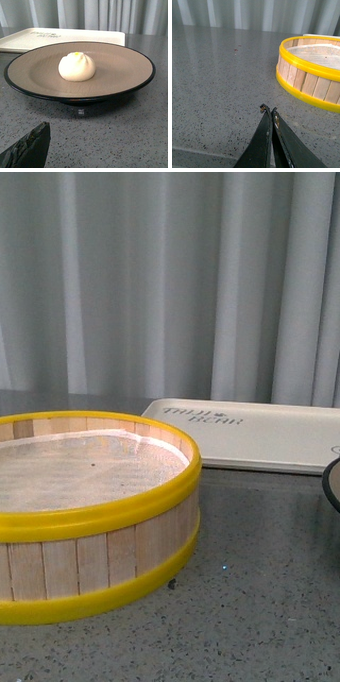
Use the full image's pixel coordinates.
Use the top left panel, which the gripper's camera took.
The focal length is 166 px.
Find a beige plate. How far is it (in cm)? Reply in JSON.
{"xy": [121, 67], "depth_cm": 29.6}
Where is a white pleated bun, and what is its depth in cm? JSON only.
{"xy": [77, 67], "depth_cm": 24.5}
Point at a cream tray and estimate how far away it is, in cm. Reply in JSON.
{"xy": [30, 38], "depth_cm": 57.3}
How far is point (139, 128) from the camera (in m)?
0.207
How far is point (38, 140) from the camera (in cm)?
8.2
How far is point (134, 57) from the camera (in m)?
0.298
